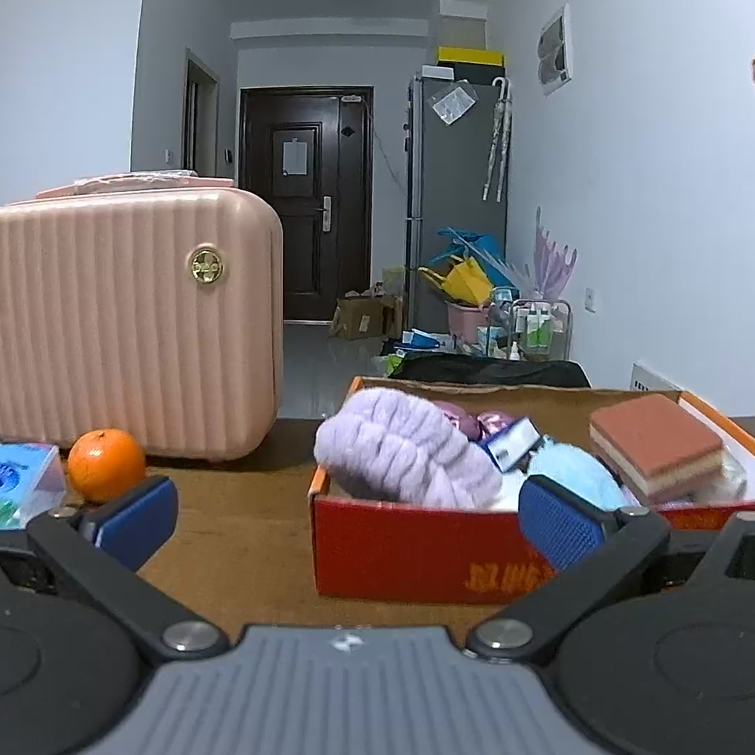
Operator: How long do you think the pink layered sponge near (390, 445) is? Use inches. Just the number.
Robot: 4
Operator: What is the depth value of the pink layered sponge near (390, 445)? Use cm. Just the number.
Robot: 28
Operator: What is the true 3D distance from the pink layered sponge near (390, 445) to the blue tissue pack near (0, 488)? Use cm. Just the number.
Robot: 25
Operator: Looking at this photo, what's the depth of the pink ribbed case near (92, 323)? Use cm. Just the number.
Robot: 42
